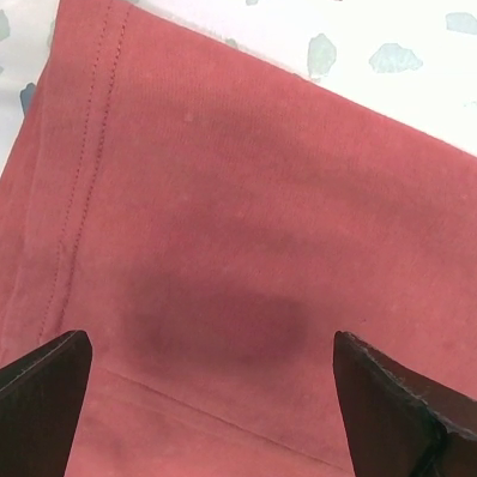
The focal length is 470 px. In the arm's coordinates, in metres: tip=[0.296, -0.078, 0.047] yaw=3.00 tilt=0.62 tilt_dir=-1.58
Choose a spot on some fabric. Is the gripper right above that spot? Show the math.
Fabric: pixel (199, 209)
Spot straight below the gripper: (220, 308)
Gap right in the image ≈ -0.008 m
Gap up in the image ≈ 0.038 m
Image right, in the arm's axes = (cos(yaw), sin(yaw)) = (cos(3.00), sin(3.00)) = (-0.990, 0.141)
Image up, in the arm's axes = (-sin(yaw), cos(yaw)) = (-0.141, -0.990)
Move = gap right * image right + gap up * image up = -0.008 * (-0.990, 0.141) + 0.038 * (-0.141, -0.990) = (0.003, -0.039) m
Goal = tip + move = (0.296, -0.078) + (0.003, -0.039) = (0.299, -0.117) m
Distance to move = sqrt(0.003^2 + (-0.039)^2) = 0.039 m
Lined up (within 0.02 m)? 0.039 >= 0.02, so no
